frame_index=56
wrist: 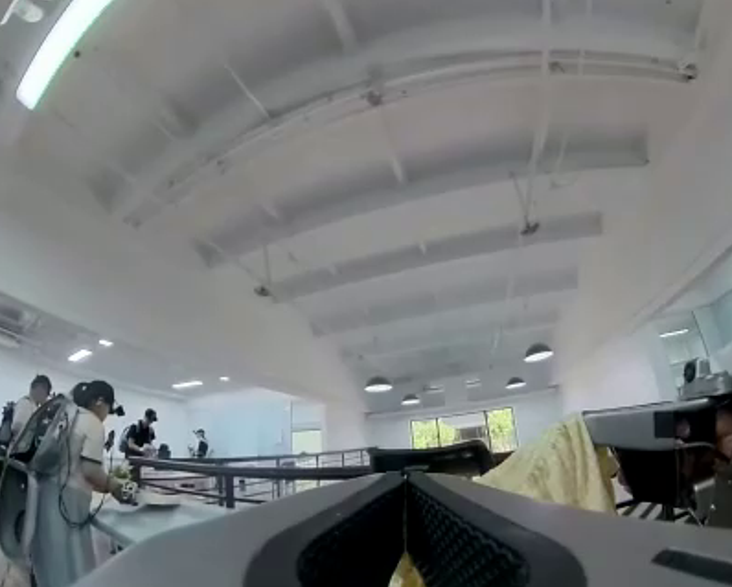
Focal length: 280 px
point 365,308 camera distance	5.8 m.
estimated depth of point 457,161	2.8 m.
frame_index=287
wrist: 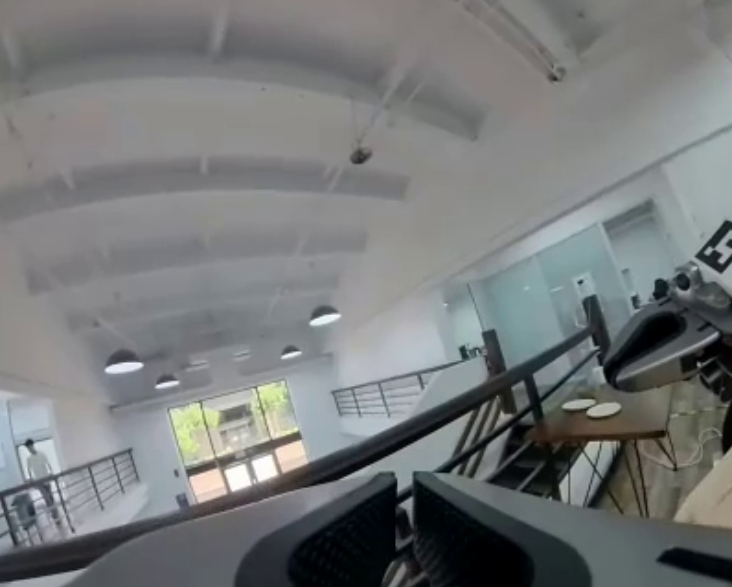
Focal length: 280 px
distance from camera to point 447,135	3.1 m.
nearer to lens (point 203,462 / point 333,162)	Point 333,162.
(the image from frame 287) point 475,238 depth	3.5 m.
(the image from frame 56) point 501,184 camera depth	3.1 m.
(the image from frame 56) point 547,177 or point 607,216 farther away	Point 607,216.
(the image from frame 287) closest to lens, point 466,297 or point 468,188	Point 468,188.
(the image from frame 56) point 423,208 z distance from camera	3.5 m.
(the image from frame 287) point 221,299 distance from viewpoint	5.3 m.
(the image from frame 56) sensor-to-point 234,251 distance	3.7 m.
